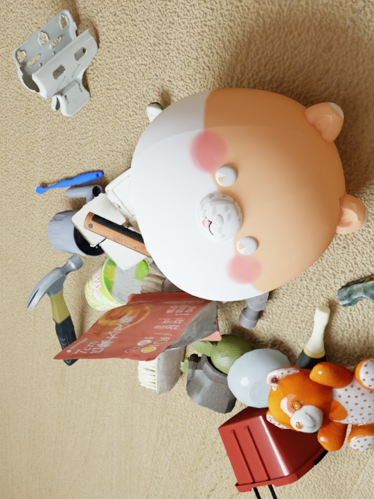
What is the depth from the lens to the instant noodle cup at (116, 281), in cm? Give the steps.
Edge pixels: (85, 285), (141, 285)
True size across the view: about 10.1 cm
Size in the image = 141 - 85 = 56 px
Focal length: about 640 px
Depth = focal length * true size / size in the image = 640 * 10.1 / 56 = 115.4 cm
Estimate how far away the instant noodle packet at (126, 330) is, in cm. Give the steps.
Edge pixels: (55, 358), (216, 303)
True size across the view: about 24.8 cm
Size in the image = sqrt((216 - 55)^2 + (358 - 303)^2) = 170 px
Depth = focal length * true size / size in the image = 640 * 24.8 / 170 = 93.4 cm
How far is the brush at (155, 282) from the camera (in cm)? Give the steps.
Edge pixels: (161, 272), (156, 393)
True size across the view: about 21.3 cm
Size in the image = sqrt((161 - 156)^2 + (393 - 272)^2) = 121 px
Depth = focal length * true size / size in the image = 640 * 21.3 / 121 = 112.7 cm
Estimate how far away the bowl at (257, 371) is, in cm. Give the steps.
Edge pixels: (269, 348), (241, 402)
True size across the view: about 9.6 cm
Size in the image = sqrt((269 - 241)^2 + (402 - 348)^2) = 61 px
Depth = focal length * true size / size in the image = 640 * 9.6 / 61 = 100.7 cm
